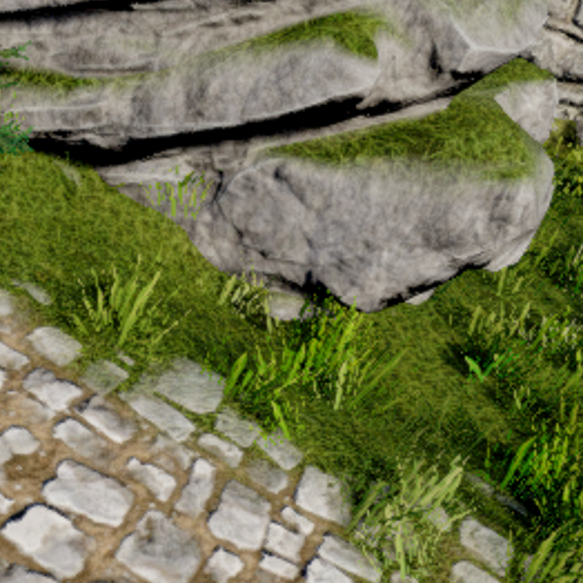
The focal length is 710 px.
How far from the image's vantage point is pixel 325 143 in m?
5.43

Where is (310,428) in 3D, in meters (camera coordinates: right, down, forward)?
(0.10, 0.86, 4.36)

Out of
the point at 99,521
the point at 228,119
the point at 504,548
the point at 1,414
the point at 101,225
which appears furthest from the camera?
the point at 101,225

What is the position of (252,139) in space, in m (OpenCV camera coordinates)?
(-0.32, -1.06, 5.52)

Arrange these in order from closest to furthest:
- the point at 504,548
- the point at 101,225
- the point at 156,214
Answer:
1. the point at 504,548
2. the point at 101,225
3. the point at 156,214

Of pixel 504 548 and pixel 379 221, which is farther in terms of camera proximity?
pixel 379 221

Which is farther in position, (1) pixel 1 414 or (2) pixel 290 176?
(2) pixel 290 176

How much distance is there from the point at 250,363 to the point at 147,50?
2.20m

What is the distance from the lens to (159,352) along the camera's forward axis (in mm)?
4406

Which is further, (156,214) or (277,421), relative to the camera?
(156,214)

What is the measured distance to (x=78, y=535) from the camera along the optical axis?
3.15m

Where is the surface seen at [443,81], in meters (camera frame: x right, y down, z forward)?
(0.98, -1.35, 5.35)

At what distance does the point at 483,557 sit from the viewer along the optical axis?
404 centimetres

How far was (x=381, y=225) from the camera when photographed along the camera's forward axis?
530 cm

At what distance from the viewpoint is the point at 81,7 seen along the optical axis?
503 centimetres

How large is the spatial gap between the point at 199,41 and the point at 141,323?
1979 mm

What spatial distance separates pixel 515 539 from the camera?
426 cm

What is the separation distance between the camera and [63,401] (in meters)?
3.79

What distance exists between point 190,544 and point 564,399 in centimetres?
390

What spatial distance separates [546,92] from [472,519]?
13.6ft

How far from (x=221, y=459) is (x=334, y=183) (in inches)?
89.6

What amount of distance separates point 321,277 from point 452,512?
204 centimetres

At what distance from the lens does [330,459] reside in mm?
4217
